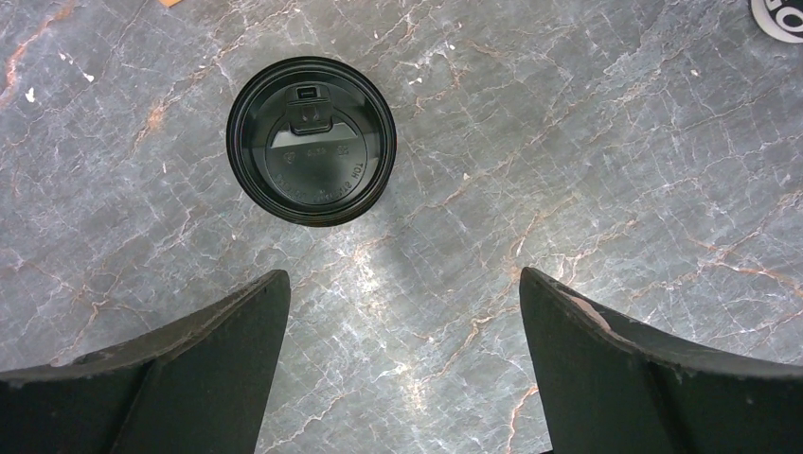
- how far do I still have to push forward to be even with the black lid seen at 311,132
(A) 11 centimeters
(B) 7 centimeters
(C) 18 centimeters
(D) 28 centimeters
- (A) 11 centimeters
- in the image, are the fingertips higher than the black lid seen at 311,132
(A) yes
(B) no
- (B) no
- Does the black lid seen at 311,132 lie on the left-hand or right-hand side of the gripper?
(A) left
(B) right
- (A) left
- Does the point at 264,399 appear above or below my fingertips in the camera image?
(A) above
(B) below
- (B) below
